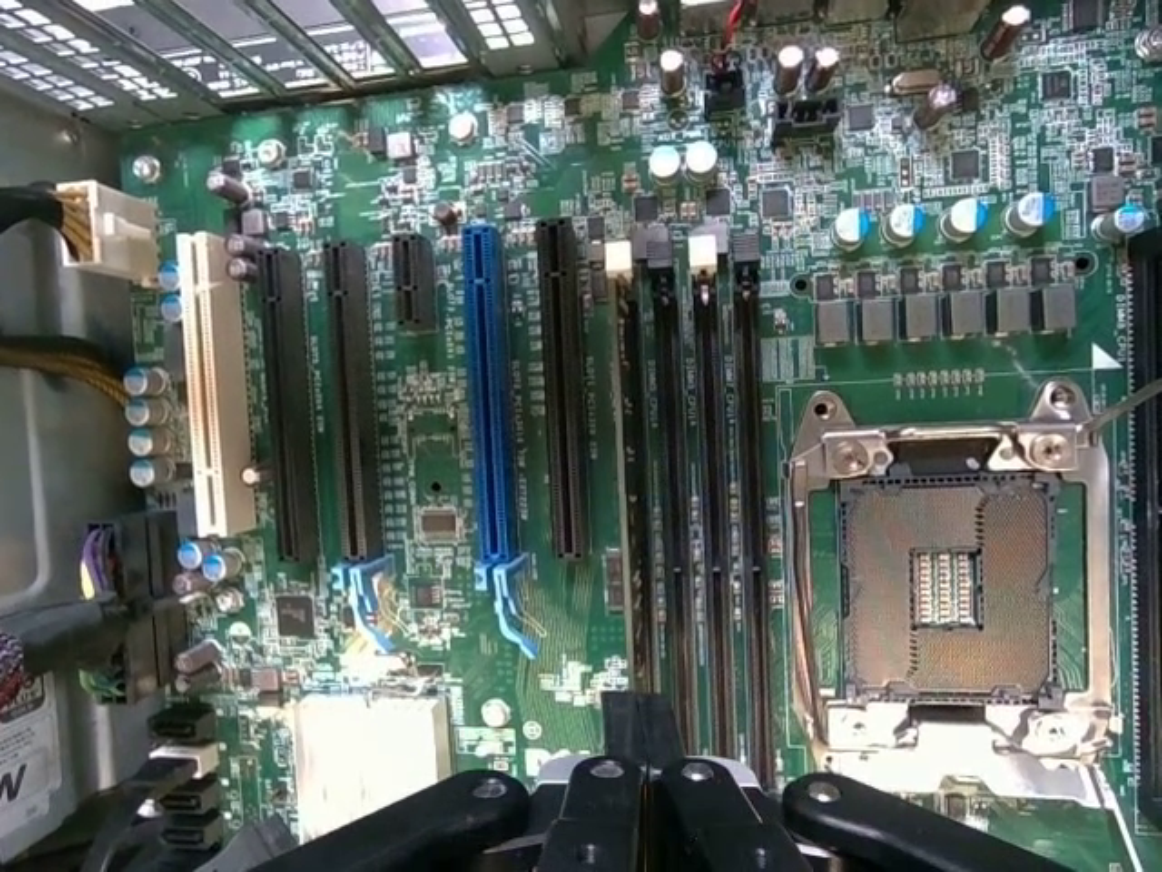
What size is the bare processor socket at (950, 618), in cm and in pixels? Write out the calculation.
Actual size ≈ 8.9 cm
Edge pixels: (946, 423), (955, 781)
Apparent size = √((955 − 946)² + (781 − 423)²) = 358 px
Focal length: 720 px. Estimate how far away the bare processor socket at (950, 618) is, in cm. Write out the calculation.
Distance = focal length × actual size / apparent size = 720 × 8.9 / 358 = 17.9 cm
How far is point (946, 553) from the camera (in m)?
0.18
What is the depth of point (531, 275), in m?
0.20
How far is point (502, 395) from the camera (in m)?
0.19
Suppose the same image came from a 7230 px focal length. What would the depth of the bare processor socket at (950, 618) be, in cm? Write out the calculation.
Distance = focal length × actual size / apparent size = 7230 × 8.9 / 358 = 179.7 cm
